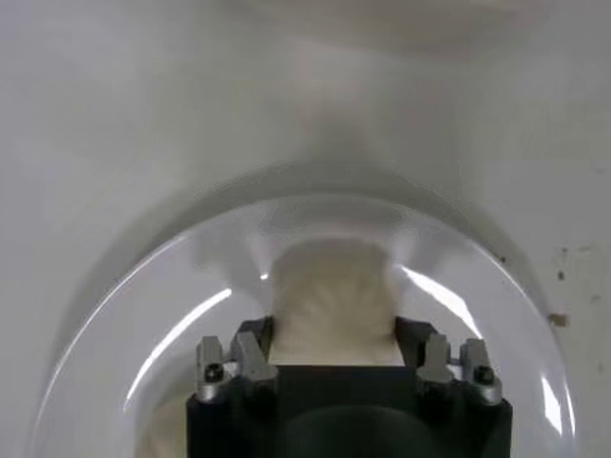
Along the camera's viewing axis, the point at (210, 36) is 9.6 inches out.
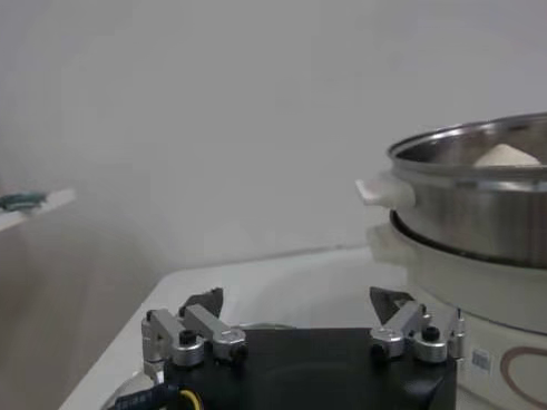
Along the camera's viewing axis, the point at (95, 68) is 25.9 inches out.
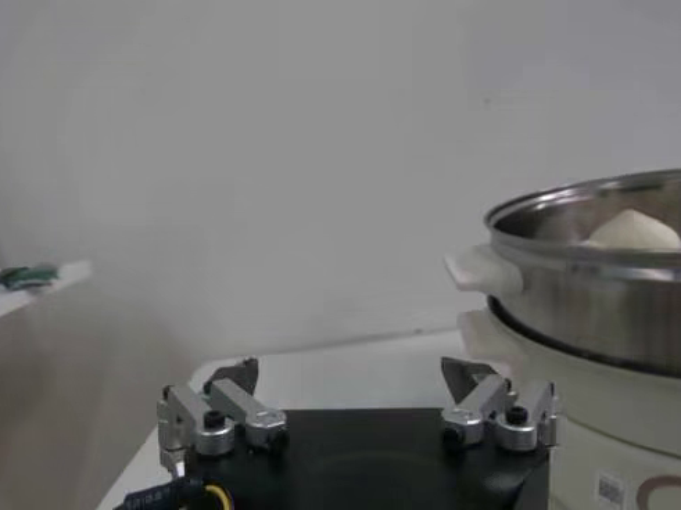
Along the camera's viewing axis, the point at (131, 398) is 30.6 inches out.
